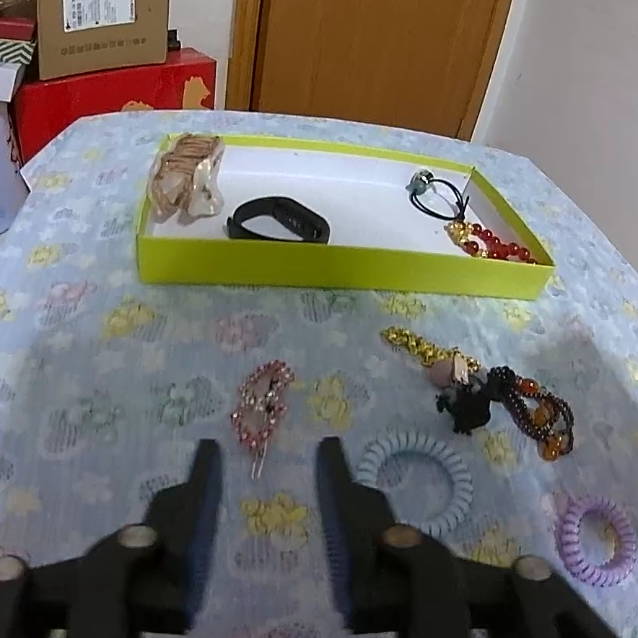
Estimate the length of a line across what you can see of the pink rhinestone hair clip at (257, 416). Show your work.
True size ≈ 2.0 cm
Opposite edges: (234, 410), (277, 422)
Apparent size = √((277 − 234)² + (422 − 410)²) = 45 px
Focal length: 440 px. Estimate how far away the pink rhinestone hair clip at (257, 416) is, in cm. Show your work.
Depth = focal length × true size / apparent size = 440 × 2.0 / 45 = 19.6 cm
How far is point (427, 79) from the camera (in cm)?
110.3
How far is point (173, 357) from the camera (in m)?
0.214
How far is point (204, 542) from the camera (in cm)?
8.6
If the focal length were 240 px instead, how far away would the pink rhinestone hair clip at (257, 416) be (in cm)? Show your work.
Depth = focal length × true size / apparent size = 240 × 2.0 / 45 = 10.7 cm
